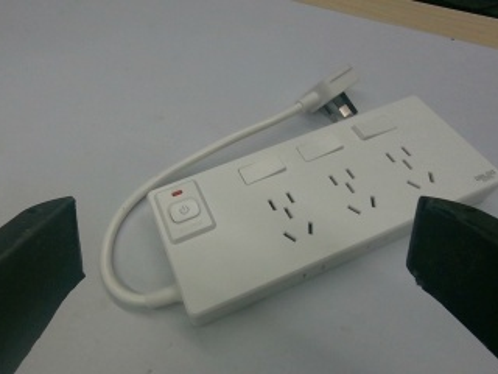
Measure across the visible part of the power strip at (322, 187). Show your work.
Physical size ≈ 8.6 cm
Endpoints: (303, 136), (349, 256)
Apparent size = √((349 - 303)² + (256 - 136)²) = 129 px
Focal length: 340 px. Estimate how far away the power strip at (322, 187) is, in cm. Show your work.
Distance = focal length · physical size / apparent size = 340 · 8.6 / 129 = 22.7 cm
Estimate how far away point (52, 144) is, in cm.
28.1
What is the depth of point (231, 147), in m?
0.268
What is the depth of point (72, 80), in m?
0.324
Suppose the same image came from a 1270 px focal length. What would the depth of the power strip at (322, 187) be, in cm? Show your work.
Distance = focal length · physical size / apparent size = 1270 · 8.6 / 129 = 84.7 cm
